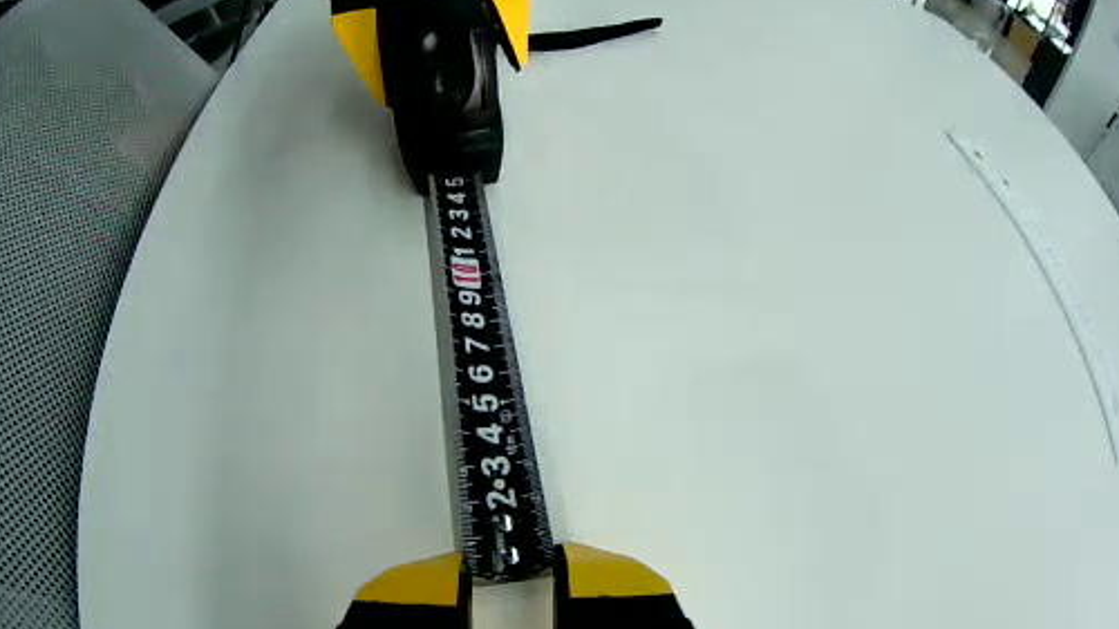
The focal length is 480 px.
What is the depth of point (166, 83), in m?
0.252
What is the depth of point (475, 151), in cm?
18.1
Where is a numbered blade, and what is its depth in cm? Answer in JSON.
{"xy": [491, 437], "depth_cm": 13.3}
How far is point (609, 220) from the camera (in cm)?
18.6
